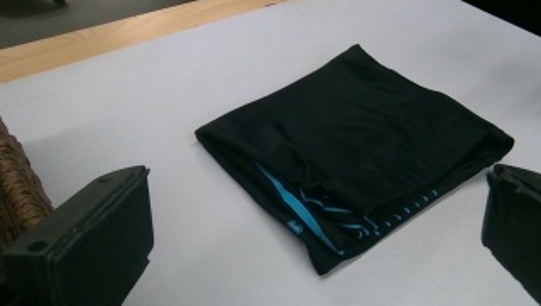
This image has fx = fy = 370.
Weighing the point at x=519, y=41 against the point at x=391, y=186 for camera distance, the nearer is the point at x=391, y=186.
Weighing the garment located at x=355, y=149 against the point at x=310, y=240 for camera distance, the nearer is the point at x=310, y=240.
Weighing the point at x=398, y=68 against the point at x=382, y=129 for camera distance, the nearer is the point at x=382, y=129.
Weighing the point at x=379, y=21 against the point at x=337, y=83 for camera distance, the nearer is the point at x=337, y=83.
